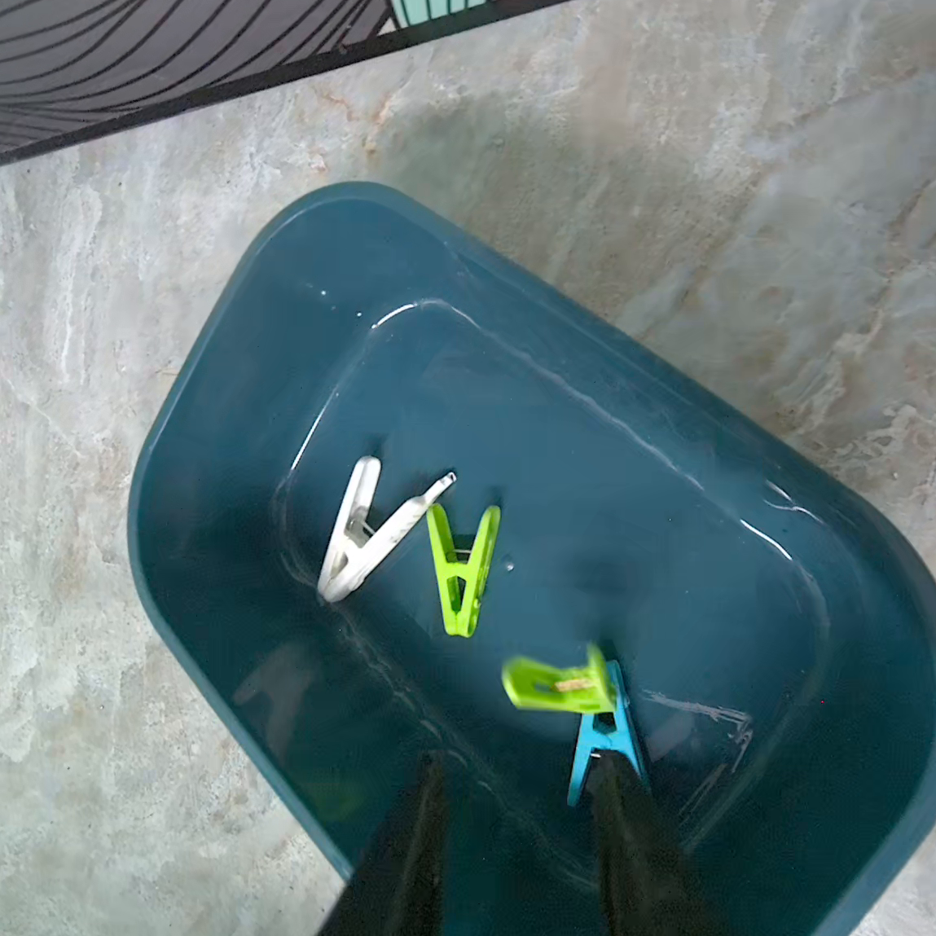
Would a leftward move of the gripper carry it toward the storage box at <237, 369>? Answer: Yes.
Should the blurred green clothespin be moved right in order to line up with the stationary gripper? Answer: No.
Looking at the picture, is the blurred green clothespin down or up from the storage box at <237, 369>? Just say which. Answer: down
